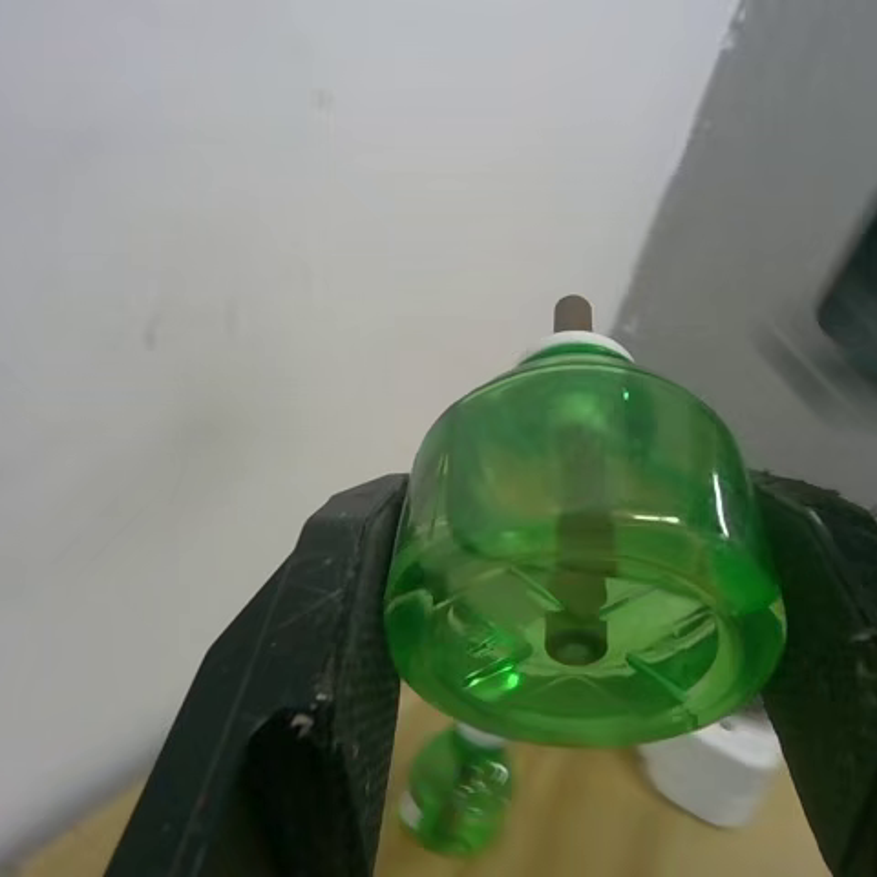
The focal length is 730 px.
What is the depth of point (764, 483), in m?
0.084
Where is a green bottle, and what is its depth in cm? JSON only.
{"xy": [581, 592], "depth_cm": 7.4}
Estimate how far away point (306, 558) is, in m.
0.075
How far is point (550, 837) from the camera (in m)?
0.301
